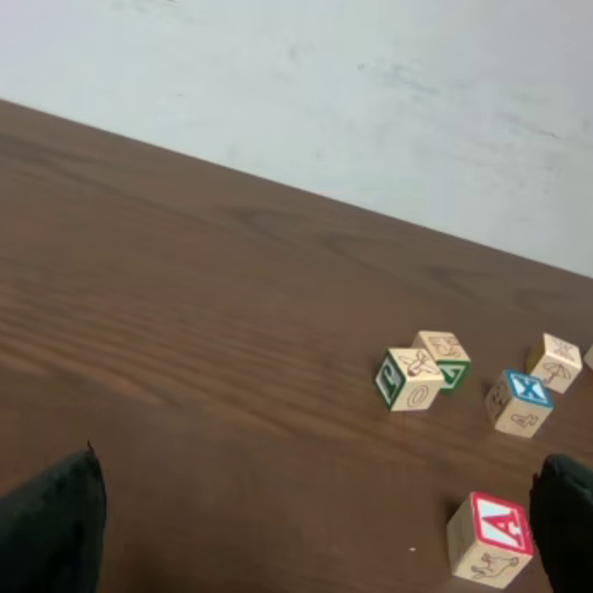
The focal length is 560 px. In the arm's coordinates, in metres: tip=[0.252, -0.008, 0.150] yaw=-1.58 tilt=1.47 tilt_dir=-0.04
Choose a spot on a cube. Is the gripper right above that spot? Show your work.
Cube: pixel (437, 342)
Spot straight below the gripper: below the image
Gap right in the image ~ 0.128 m
Gap up in the image ~ 0.247 m
Image right, in the arm's axes = (cos(yaw), sin(yaw)) = (cos(-1.58), sin(-1.58)) = (-0.009, -1.000)
Image up, in the arm's axes = (-sin(yaw), cos(yaw)) = (1.000, -0.009)
Move = gap right * image right + gap up * image up = 0.128 * (-0.009, -1.000) + 0.247 * (1.000, -0.009) = (0.246, -0.130) m
Goal = tip + move = (0.252, -0.008) + (0.246, -0.130) = (0.498, -0.138) m
Distance to move = sqrt(0.246**2 + (-0.130)**2) = 0.278 m
Lined up (within 0.02 m)? 0.278 >= 0.02, so no
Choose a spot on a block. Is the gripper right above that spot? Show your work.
Block: pixel (554, 363)
Spot straight below the gripper: below the image
Gap right in the image ~ 0.231 m
Gap up in the image ~ 0.267 m
Image right, in the arm's axes = (cos(yaw), sin(yaw)) = (cos(-1.58), sin(-1.58)) = (-0.009, -1.000)
Image up, in the arm's axes = (-sin(yaw), cos(yaw)) = (1.000, -0.009)
Move = gap right * image right + gap up * image up = 0.231 * (-0.009, -1.000) + 0.267 * (1.000, -0.009) = (0.265, -0.233) m
Goal = tip + move = (0.252, -0.008) + (0.265, -0.233) = (0.517, -0.241) m
Distance to move = sqrt(0.265**2 + (-0.233)**2) = 0.353 m
Lined up (within 0.02 m)? 0.353 >= 0.02, so no
